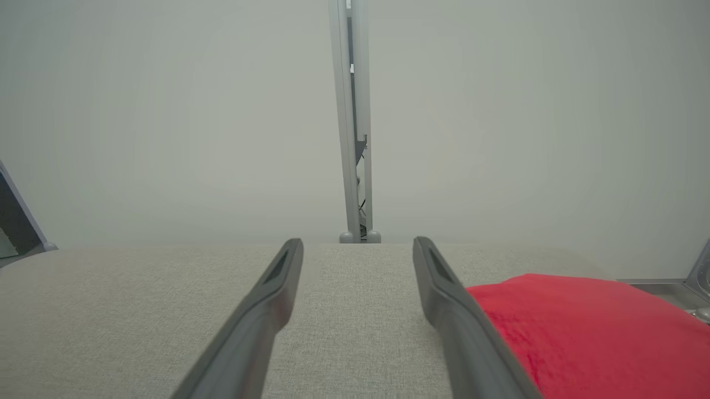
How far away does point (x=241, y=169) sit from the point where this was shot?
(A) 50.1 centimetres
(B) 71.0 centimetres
(B) 71.0 centimetres
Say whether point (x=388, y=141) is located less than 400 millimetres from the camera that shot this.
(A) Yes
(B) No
(B) No
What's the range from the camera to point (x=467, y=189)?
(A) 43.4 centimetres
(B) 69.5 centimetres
(B) 69.5 centimetres
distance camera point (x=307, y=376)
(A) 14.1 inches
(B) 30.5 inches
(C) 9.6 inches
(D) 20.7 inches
(C) 9.6 inches
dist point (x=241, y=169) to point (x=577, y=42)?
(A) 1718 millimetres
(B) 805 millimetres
(B) 805 millimetres
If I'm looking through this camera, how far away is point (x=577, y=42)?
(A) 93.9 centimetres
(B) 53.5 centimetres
(B) 53.5 centimetres
